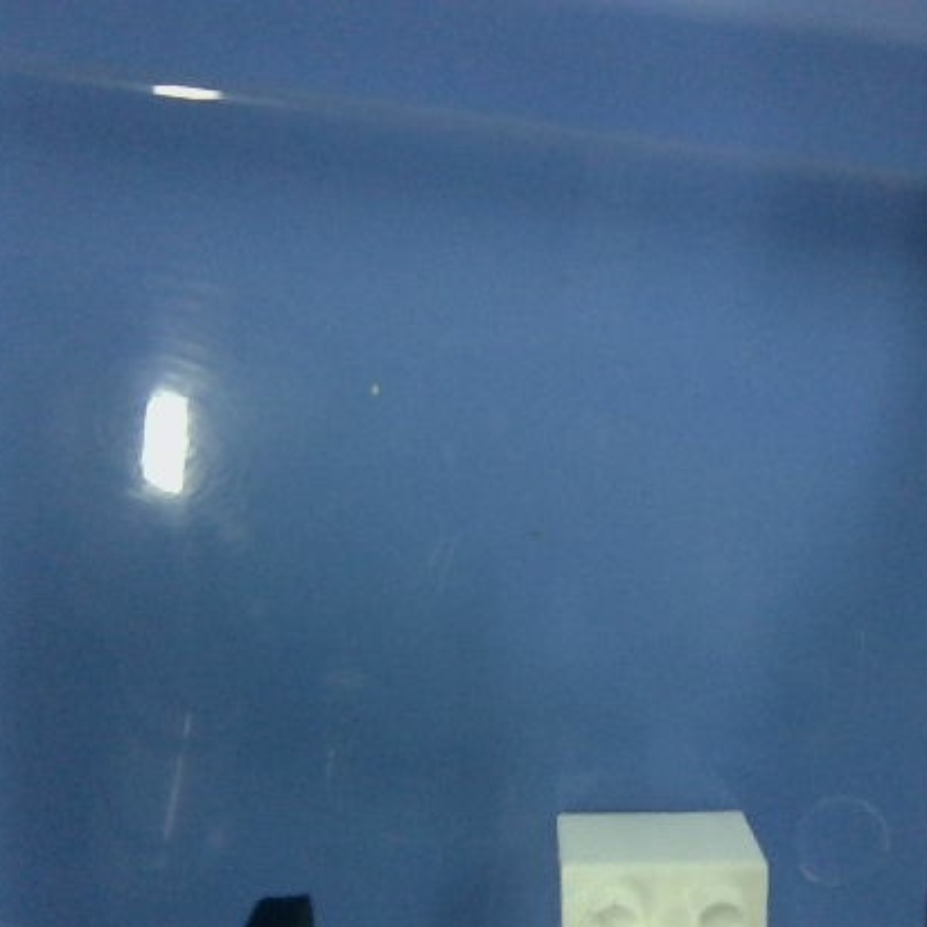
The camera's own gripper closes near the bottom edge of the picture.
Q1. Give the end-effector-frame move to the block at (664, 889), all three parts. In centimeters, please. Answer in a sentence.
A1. The block at (664, 889) is 0.8 centimetres right, 0.4 centimetres up and 0.2 centimetres forward.

